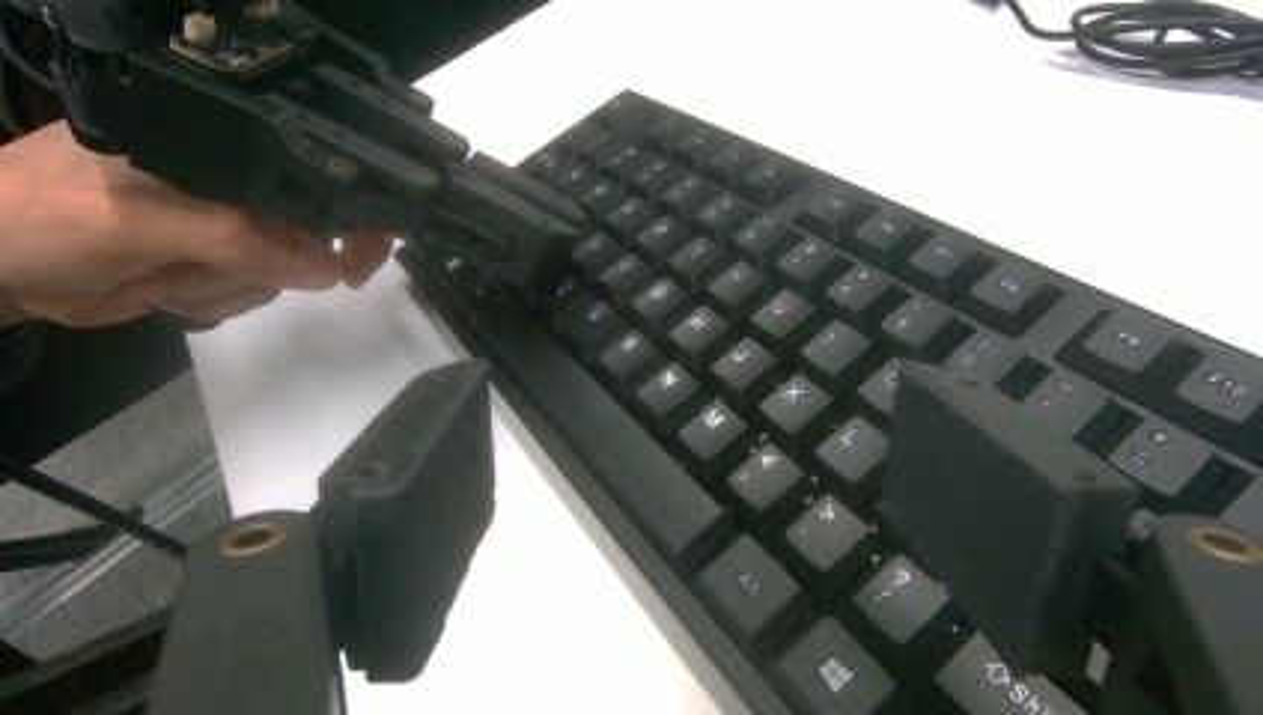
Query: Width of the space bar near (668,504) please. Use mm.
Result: 17 mm
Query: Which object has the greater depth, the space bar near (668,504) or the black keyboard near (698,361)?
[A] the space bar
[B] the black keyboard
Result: B
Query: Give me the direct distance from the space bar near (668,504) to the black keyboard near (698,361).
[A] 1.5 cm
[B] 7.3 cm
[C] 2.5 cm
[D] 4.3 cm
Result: D
